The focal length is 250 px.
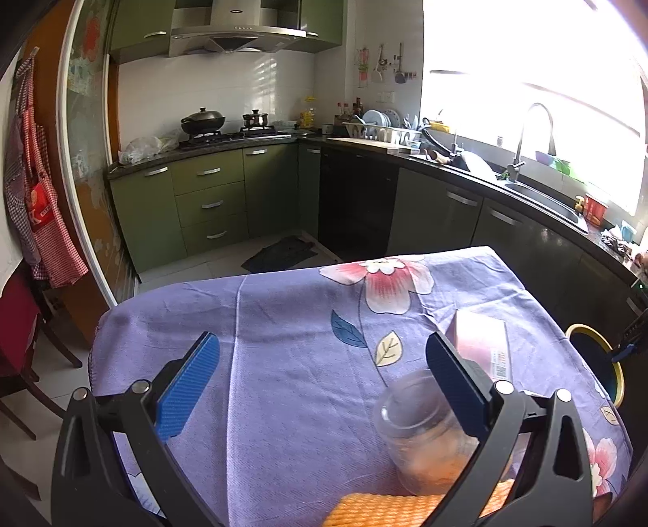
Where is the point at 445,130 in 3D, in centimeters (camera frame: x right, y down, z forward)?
(72.0, -78.6, 116.5)

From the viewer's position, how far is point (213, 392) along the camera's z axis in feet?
0.648

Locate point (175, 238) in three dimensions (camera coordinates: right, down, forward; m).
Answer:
(-0.942, -0.173, 1.410)

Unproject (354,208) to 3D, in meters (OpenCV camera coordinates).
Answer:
(0.173, -0.304, 1.308)

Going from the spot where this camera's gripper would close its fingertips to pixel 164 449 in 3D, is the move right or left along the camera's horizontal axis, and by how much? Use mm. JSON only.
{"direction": "left", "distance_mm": 40}

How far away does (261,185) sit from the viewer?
158.3cm

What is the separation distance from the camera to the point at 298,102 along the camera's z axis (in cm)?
185.4

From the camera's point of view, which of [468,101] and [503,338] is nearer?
[503,338]

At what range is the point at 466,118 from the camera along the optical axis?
43.83 inches

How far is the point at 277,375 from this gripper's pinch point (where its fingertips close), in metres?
0.125

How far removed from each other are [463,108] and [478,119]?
0.400 feet

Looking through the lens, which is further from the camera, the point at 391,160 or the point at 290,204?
the point at 290,204

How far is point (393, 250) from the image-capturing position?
1.161m

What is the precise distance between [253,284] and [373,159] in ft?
3.214

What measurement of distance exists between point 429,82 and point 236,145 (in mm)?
1310

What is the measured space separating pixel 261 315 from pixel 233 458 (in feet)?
0.531

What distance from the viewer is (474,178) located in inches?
29.57

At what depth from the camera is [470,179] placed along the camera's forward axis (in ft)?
2.380

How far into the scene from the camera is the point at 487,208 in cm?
69.4

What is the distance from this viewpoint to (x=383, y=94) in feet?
4.706

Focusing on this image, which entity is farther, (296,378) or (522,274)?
(522,274)

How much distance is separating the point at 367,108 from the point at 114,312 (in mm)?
1934

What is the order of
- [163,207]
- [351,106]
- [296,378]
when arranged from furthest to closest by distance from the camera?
[351,106]
[163,207]
[296,378]

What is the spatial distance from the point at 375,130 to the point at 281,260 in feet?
3.369

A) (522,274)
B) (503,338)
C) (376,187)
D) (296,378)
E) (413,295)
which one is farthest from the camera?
(376,187)

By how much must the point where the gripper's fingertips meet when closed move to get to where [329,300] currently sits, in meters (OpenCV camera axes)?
(0.009, 0.007, 0.172)

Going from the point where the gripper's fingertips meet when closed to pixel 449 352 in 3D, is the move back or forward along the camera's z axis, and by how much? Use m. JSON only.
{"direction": "back", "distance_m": 0.044}
